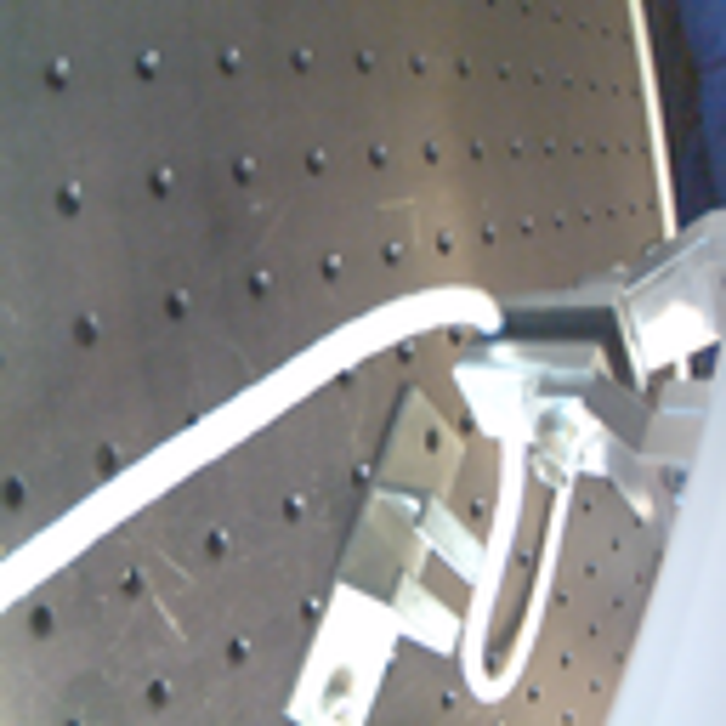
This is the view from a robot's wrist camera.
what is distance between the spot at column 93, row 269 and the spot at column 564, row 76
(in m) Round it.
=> 0.22 m
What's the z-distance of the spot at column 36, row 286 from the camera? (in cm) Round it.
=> 13 cm
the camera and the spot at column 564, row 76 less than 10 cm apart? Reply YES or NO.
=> NO
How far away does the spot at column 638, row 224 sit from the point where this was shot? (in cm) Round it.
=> 30 cm
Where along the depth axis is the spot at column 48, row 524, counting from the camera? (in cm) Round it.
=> 13 cm
